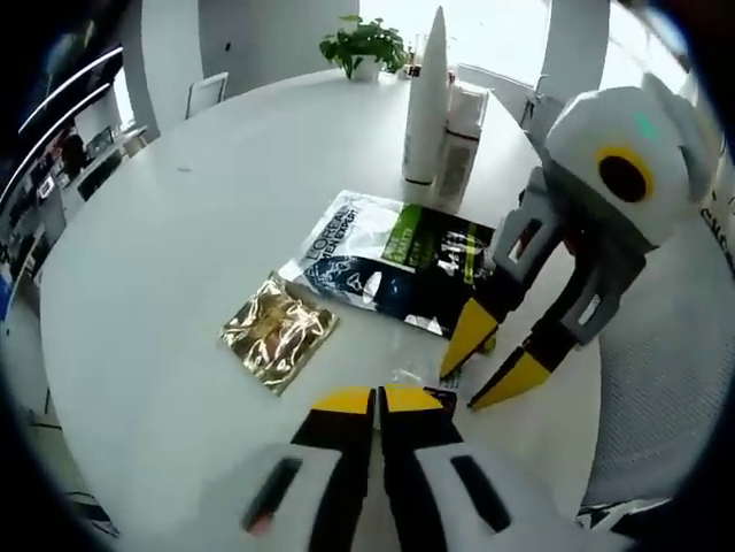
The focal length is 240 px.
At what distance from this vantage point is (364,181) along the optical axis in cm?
25.0

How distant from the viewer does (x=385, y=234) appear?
0.196 meters

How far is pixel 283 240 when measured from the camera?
0.634ft

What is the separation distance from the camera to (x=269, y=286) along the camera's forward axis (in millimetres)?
165

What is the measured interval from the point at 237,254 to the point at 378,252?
0.120 m

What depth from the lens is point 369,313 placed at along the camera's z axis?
157 millimetres

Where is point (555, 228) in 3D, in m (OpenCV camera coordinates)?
(0.095, -0.024, 0.098)

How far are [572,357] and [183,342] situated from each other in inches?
11.79

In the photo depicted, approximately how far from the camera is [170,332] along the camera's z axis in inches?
5.35

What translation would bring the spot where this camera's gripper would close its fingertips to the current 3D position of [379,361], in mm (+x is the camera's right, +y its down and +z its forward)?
(7, 1, 14)

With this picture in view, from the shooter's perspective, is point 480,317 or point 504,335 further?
point 504,335

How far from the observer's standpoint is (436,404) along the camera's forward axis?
0.082 m

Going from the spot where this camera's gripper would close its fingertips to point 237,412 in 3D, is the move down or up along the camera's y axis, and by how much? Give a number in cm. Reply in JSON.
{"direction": "down", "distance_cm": 3.2}

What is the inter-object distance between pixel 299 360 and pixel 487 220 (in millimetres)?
211

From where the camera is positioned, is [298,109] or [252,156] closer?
[252,156]

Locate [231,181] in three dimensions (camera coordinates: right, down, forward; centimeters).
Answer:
(-18.1, -12.0, 25.5)

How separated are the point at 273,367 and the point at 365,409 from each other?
7.8 centimetres

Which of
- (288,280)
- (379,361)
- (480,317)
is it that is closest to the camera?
(480,317)

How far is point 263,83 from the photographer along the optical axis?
1.986m

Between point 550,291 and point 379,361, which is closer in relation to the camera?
point 379,361

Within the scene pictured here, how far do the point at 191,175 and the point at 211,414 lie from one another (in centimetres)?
35.1

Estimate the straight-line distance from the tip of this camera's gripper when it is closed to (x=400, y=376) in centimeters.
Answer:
2.2

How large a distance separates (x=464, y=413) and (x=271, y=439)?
0.370ft

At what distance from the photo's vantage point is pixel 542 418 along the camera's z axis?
0.111 meters

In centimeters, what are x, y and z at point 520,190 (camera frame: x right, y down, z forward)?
(20.0, -11.5, 26.8)

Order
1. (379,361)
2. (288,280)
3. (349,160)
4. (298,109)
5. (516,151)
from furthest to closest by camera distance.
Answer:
(298,109) > (516,151) > (349,160) > (288,280) > (379,361)

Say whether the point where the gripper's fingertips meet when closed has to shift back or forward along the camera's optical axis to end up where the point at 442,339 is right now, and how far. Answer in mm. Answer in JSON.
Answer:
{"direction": "forward", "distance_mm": 23}
